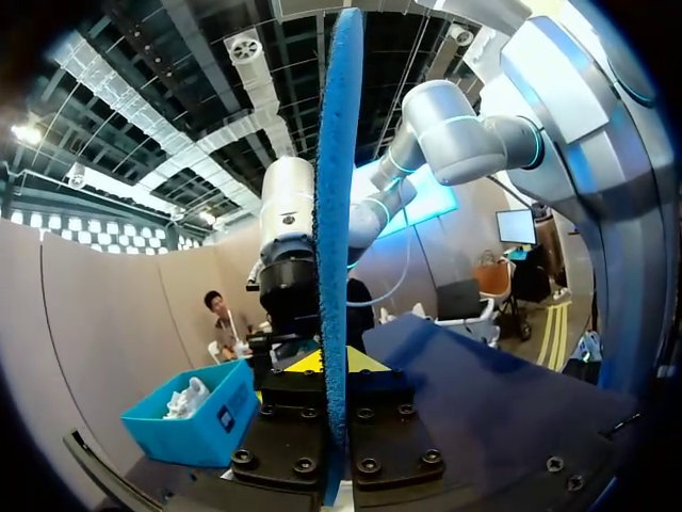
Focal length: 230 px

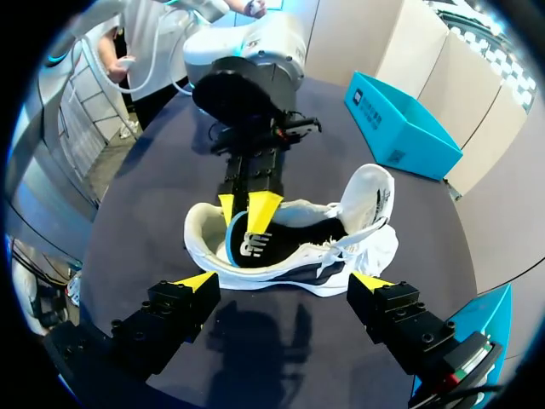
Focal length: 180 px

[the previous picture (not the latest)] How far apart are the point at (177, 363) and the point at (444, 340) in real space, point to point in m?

2.5

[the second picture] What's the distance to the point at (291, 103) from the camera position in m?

0.2

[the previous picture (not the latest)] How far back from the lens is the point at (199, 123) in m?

4.0

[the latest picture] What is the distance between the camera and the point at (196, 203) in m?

0.3

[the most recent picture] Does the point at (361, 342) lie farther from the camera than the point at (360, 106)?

no

